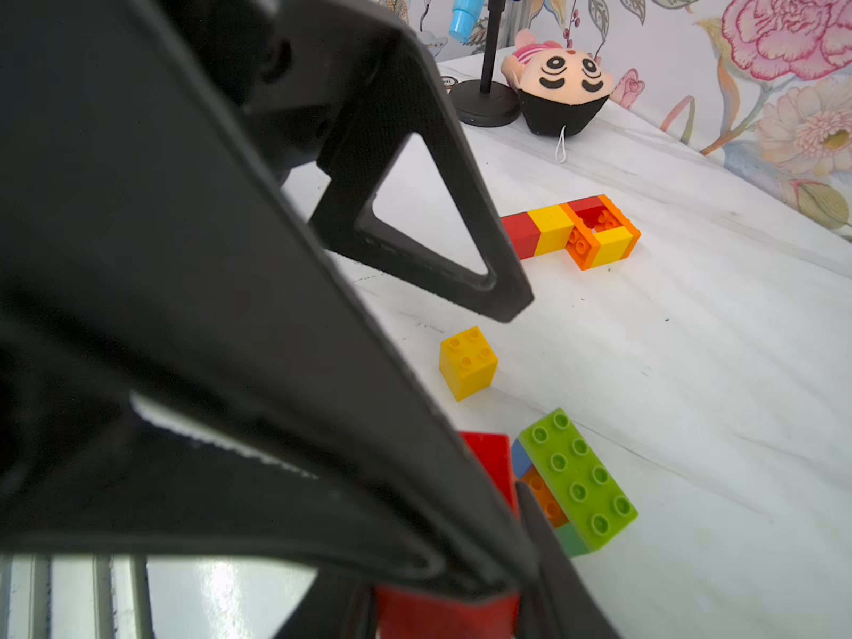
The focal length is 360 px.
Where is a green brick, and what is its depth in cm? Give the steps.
Pixel: (599, 511)
Endpoints: (553, 494), (601, 463)
Apparent span = sqrt((601 - 553)^2 + (494 - 463)^2) = 57 px
Actual span: about 3.2 cm
Distance = focal length * actual span / apparent span = 360 * 3.2 / 57 = 20.2 cm
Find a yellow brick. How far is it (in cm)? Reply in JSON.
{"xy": [553, 222], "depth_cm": 36.1}
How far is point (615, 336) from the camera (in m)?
0.323
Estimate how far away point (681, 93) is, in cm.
53.7
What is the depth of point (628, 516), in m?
0.186
